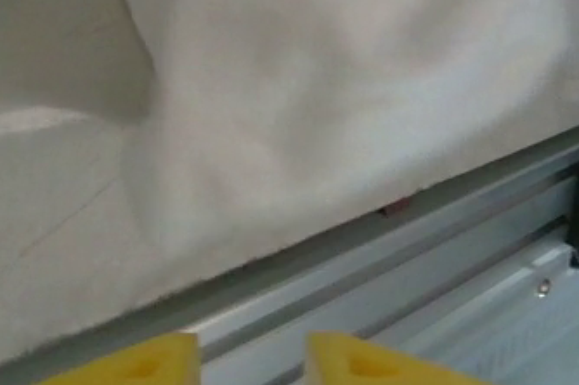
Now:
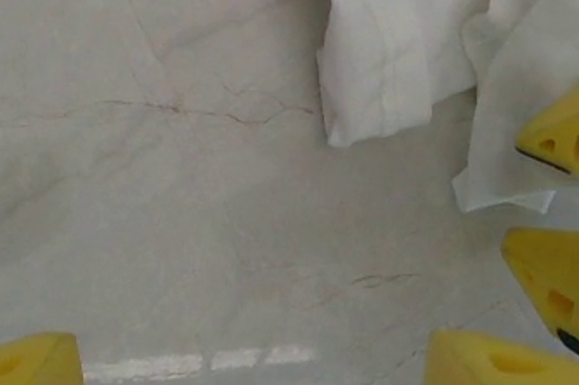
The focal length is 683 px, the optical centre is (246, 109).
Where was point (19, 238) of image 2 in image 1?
out of view
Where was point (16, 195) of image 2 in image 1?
out of view
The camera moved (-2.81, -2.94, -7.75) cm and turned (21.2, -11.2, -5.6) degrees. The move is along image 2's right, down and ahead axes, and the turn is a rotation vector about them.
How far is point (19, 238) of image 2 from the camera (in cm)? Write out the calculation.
Match in image 1: out of view, so can't triangulate
Depth ≈ 19.8 cm
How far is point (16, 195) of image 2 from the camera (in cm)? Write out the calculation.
Match in image 1: out of view, so can't triangulate
Depth ≈ 19.7 cm
